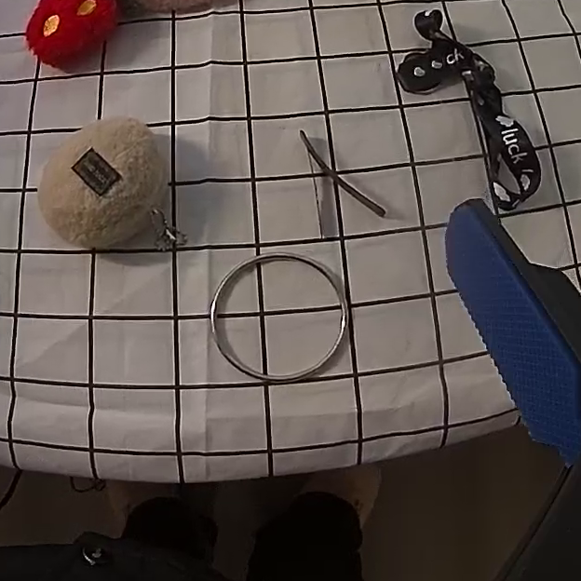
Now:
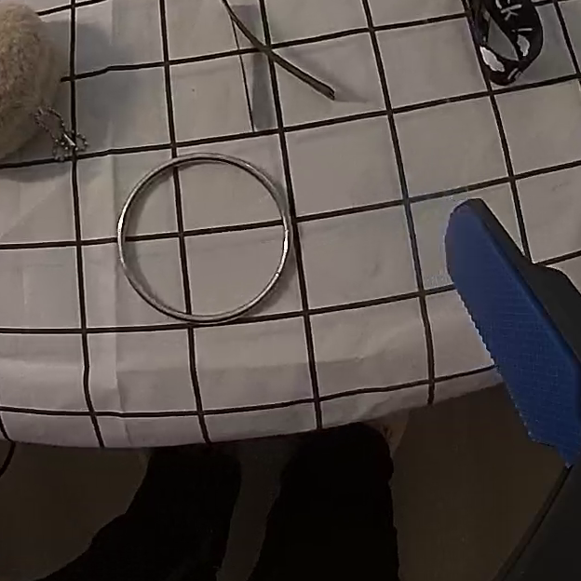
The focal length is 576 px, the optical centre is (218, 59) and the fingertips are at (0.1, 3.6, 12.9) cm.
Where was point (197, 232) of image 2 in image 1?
[274, 313]
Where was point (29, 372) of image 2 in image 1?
[126, 421]
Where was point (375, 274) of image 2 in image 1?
[408, 348]
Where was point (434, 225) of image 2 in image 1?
[452, 312]
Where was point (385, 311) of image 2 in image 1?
[414, 375]
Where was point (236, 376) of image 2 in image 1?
[299, 423]
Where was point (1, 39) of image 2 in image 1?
[128, 151]
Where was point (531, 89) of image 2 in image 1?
[527, 214]
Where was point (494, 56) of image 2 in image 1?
[503, 189]
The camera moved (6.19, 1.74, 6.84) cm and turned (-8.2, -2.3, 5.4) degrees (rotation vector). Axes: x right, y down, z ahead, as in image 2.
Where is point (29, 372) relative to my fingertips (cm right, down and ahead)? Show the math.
Match in image 1: (126, 421)
Lens distortion: too large to triangulate
Depth ≈ 21.7 cm
Right of the camera ≈ -8.4 cm
Down from the camera ≈ 13.9 cm
Offset = (right, down, depth) - fingertips = (-8.4, 13.9, 21.7) - (0.1, 3.6, 12.9) = (-8.5, 10.3, 8.8) cm
Would closing now pinch that exact spot? no
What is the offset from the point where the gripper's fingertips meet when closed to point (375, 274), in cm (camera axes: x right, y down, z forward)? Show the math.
Match in image 1: (408, 348)
Lens distortion: too large to triangulate
Depth ≈ 21.3 cm
Right of the camera ≈ 6.3 cm
Down from the camera ≈ 8.6 cm
Offset = (right, down, depth) - fingertips = (6.3, 8.6, 21.3) - (0.1, 3.6, 12.9) = (6.2, 5.0, 8.4) cm
Would closing now pinch that exact spot? no
